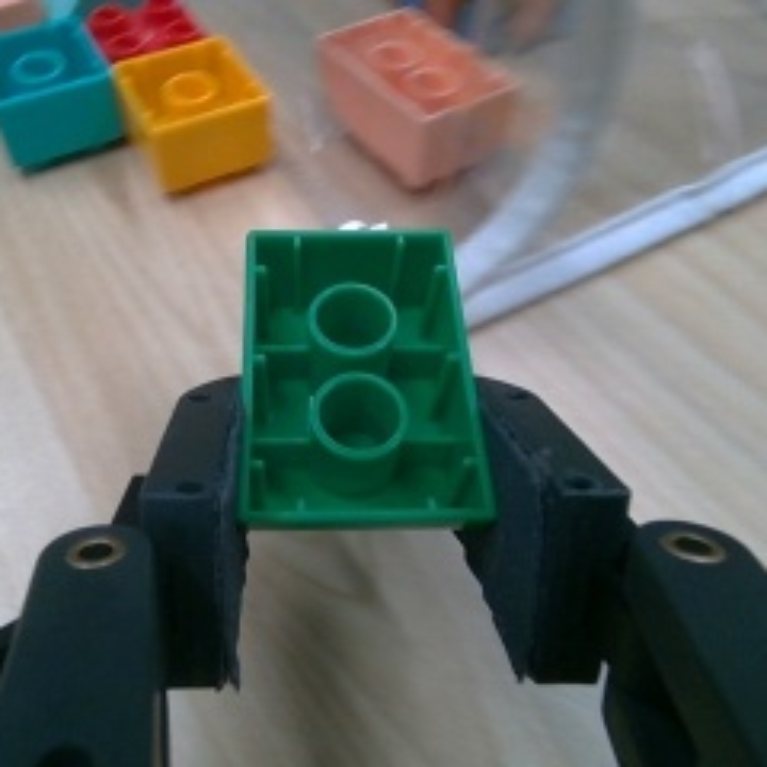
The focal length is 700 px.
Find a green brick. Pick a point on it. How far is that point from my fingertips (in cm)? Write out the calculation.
Where the fingertips would meet: at (351, 424), depth: about 11.2 cm
Green brick: at (359, 298), depth: about 9.8 cm
Ahead = object depth - fingertip depth = 9.8 - 11.2 = -1.4 cm
Right of the fingertips: about 0.0 cm
Down from the fingertips: about -1.8 cm
Total distance = sqrt(ahead^2 + right^2 + down^2) = sqrt((-1.4)^2 + 0.0^2 + (-1.8)^2) = 2.3 cm
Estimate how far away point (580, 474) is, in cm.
7.2
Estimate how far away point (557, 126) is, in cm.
12.4
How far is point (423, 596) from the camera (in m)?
0.128
